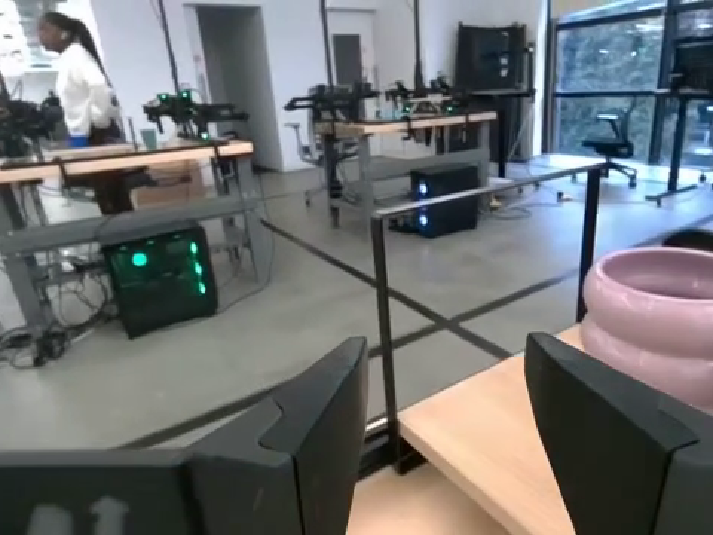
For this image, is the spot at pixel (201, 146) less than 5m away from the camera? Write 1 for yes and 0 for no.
1

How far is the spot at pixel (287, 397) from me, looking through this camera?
About 0.08m.

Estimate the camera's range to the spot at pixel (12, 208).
About 2.36m.

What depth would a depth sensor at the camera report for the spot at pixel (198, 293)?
About 2.60m.

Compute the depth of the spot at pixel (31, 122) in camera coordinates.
About 2.65m.

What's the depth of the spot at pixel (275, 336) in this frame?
About 2.36m.

